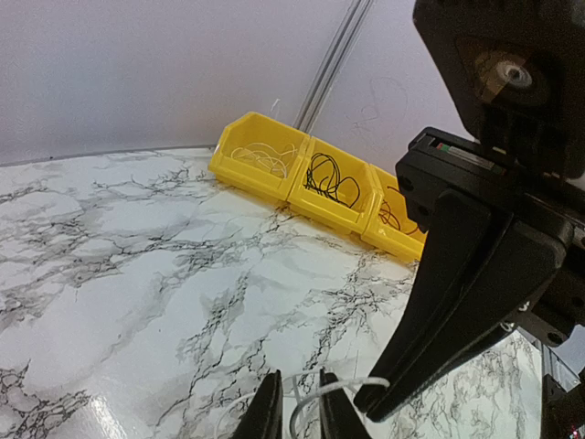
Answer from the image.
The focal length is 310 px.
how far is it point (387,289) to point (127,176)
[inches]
~15.0 inches
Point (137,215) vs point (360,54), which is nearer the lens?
point (137,215)
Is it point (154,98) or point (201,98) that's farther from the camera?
point (201,98)
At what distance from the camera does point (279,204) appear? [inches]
~18.2 inches
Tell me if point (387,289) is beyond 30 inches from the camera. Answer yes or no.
no
